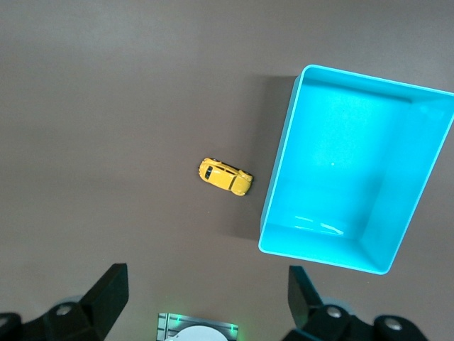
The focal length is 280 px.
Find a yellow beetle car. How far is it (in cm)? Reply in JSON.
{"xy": [223, 175], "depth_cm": 52.4}
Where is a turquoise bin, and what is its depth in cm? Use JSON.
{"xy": [363, 138], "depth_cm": 51.8}
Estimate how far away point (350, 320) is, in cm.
10.1
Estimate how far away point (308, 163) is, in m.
0.538
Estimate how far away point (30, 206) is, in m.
0.595
